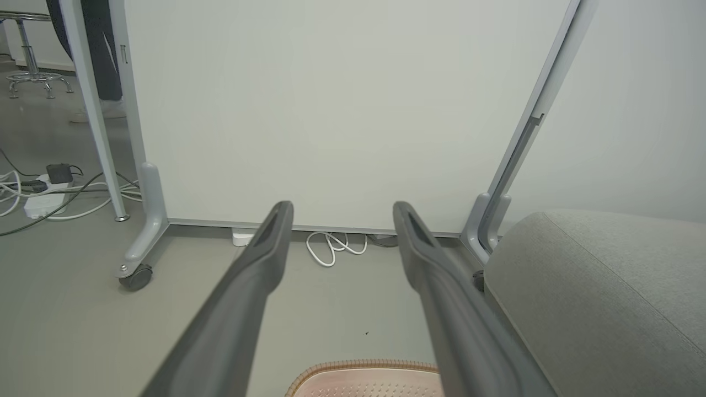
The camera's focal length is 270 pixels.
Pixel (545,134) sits 76.5 cm from the camera.
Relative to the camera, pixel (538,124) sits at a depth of 74.6 cm.
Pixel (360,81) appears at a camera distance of 63.0 cm.
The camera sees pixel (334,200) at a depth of 78.3 cm.
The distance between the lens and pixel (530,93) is 70.0 cm.
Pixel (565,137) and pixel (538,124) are 11.6 cm apart.
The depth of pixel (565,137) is 77.8 cm.
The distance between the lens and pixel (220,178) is 70.1 cm.
